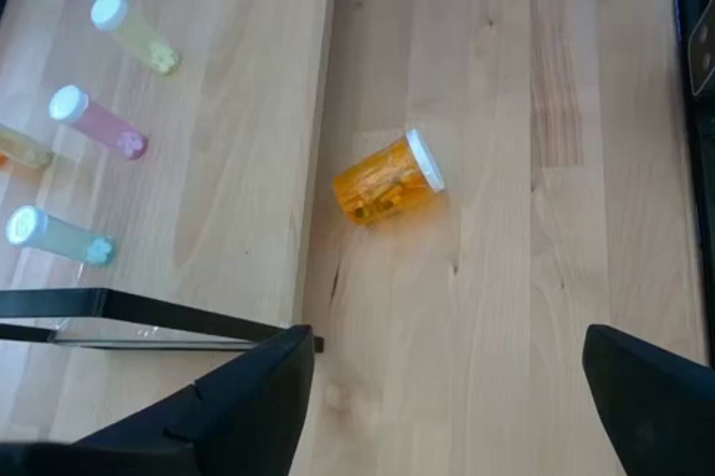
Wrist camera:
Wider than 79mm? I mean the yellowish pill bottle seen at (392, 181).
no
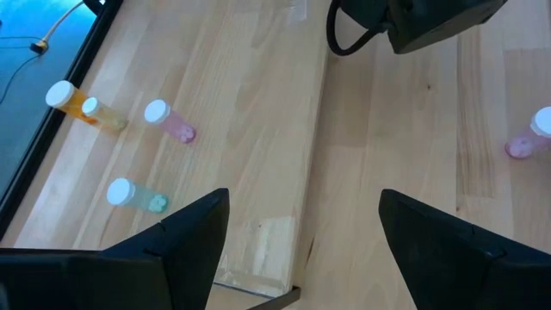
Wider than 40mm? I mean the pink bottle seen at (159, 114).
no
